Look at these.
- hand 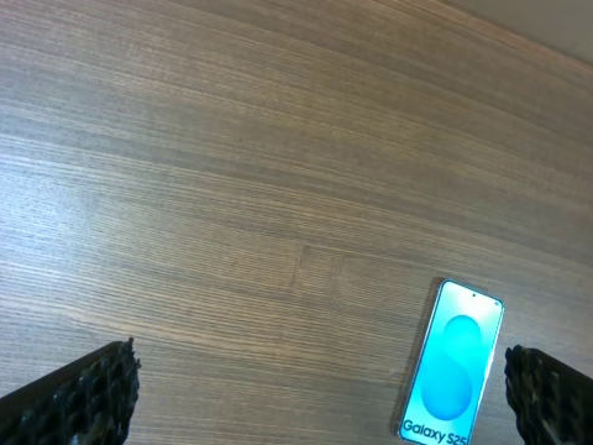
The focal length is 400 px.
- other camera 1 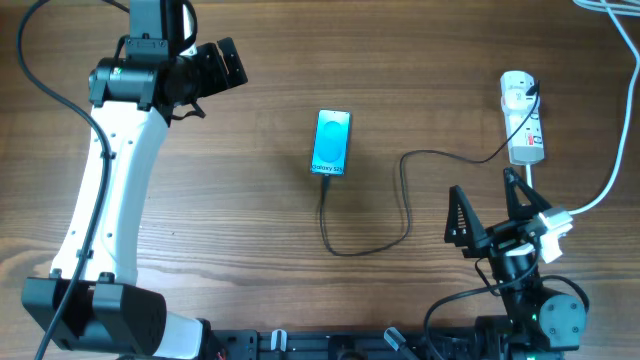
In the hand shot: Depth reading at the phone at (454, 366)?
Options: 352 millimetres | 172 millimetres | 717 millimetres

352 millimetres

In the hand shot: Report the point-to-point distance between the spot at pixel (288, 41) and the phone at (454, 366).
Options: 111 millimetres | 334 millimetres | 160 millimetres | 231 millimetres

334 millimetres

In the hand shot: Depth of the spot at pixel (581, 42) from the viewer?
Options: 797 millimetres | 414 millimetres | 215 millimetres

414 millimetres

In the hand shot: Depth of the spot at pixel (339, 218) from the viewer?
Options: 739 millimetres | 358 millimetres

358 millimetres

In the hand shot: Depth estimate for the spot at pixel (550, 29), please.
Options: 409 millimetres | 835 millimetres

409 millimetres

